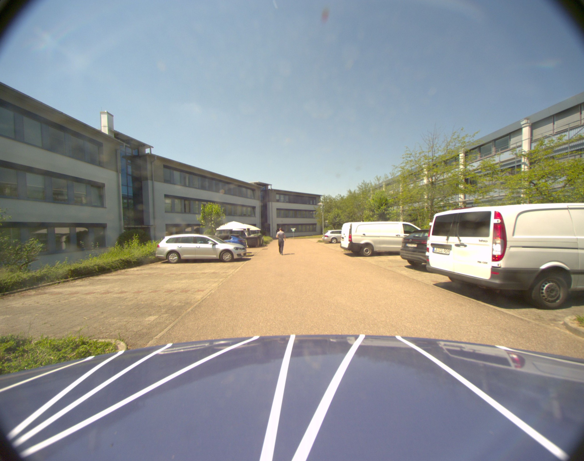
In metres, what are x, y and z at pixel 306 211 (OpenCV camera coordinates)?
(3.14, -5.04, 48.38)

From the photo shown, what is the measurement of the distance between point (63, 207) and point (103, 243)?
386 cm

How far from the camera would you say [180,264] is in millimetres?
10780

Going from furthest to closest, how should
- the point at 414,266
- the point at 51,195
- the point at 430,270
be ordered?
the point at 51,195
the point at 414,266
the point at 430,270

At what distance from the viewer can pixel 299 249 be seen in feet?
56.3

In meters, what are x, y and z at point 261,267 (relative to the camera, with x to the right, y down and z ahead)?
(-1.47, 1.60, 9.55)

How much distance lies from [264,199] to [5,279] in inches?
1451

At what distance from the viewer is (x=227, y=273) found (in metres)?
8.37

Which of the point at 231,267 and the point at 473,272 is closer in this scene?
the point at 473,272

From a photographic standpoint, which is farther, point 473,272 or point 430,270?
point 430,270

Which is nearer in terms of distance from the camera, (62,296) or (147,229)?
(62,296)

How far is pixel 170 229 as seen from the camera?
25.3 metres

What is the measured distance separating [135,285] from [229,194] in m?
26.3

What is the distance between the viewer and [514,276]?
343cm

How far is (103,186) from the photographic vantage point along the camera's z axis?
16331mm

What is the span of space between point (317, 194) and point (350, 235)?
1582 inches

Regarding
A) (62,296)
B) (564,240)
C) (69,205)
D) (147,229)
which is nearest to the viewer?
(564,240)

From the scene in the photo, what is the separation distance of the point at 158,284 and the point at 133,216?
18601 millimetres

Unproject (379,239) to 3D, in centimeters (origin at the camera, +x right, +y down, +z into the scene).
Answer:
(458, 38, 1086)

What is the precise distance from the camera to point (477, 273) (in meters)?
3.84

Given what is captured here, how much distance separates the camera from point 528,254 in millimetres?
3455

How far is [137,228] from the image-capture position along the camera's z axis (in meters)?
17.2

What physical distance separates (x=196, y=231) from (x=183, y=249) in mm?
20884
